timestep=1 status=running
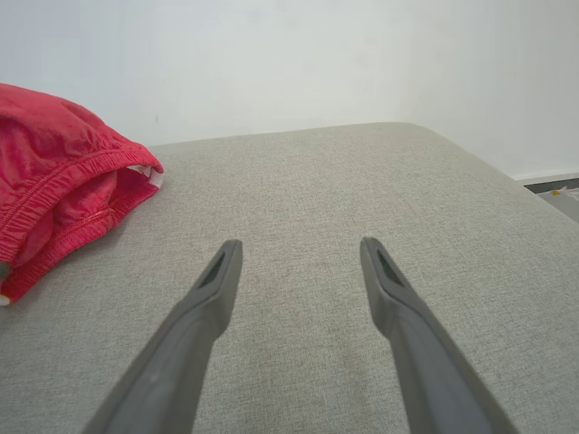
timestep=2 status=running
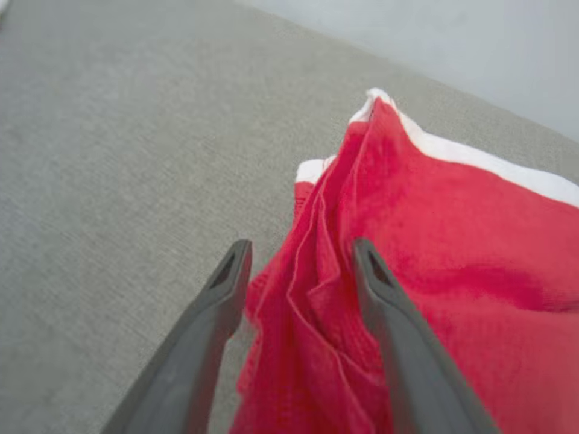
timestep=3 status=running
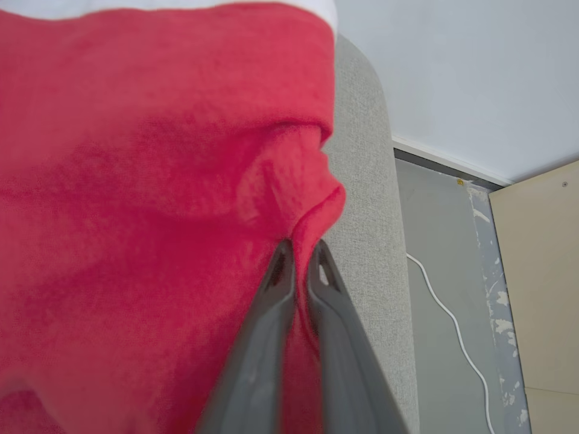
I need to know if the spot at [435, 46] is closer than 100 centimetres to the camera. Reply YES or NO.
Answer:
YES
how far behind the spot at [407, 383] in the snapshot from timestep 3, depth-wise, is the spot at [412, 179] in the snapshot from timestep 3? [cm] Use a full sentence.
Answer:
Along the depth axis, the spot at [412, 179] in the snapshot from timestep 3 lies beyond the spot at [407, 383] in the snapshot from timestep 3 by 53.7 centimetres.
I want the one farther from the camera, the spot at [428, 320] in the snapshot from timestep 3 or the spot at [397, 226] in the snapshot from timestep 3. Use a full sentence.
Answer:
Of the spot at [428, 320] in the snapshot from timestep 3 and the spot at [397, 226] in the snapshot from timestep 3, the more distant from the viewpoint is the spot at [428, 320] in the snapshot from timestep 3.
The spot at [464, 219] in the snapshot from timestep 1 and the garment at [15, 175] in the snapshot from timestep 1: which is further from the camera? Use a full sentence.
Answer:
Of the spot at [464, 219] in the snapshot from timestep 1 and the garment at [15, 175] in the snapshot from timestep 1, the more distant from the viewpoint is the spot at [464, 219] in the snapshot from timestep 1.
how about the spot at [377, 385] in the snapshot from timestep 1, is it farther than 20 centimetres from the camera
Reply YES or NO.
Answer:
NO
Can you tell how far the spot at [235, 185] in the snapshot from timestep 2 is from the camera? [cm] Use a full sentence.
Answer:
The estimated depth of the spot at [235, 185] in the snapshot from timestep 2 from the camera is 18.1 centimetres.
